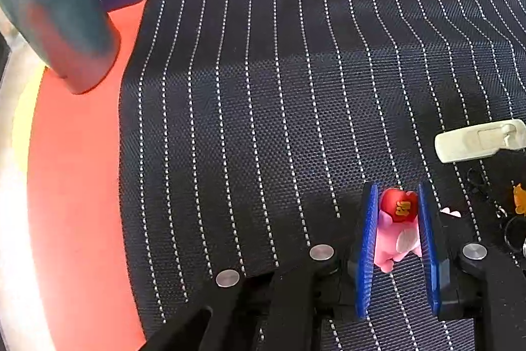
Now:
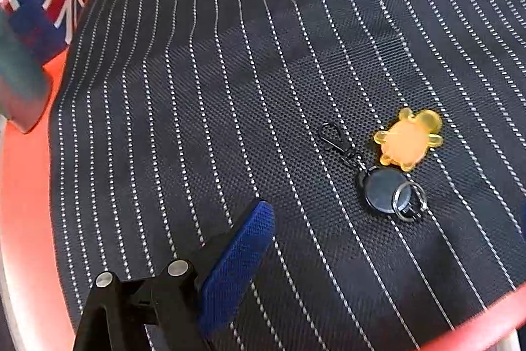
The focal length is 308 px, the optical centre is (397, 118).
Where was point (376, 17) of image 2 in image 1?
[510, 73]
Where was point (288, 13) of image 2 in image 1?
[437, 48]
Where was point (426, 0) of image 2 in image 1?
out of view
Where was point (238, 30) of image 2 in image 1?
[388, 53]
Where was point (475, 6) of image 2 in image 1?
out of view
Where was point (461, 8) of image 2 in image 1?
out of view
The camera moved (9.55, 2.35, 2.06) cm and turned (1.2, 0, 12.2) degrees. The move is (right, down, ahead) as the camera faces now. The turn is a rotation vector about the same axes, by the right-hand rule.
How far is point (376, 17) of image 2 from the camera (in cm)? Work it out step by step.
Same point in image 1: (510, 73)
Lens distortion: too large to triangulate
Depth ≈ 21.4 cm
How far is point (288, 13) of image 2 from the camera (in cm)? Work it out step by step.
Same point in image 1: (437, 48)
Lens distortion: too large to triangulate
Depth ≈ 20.0 cm
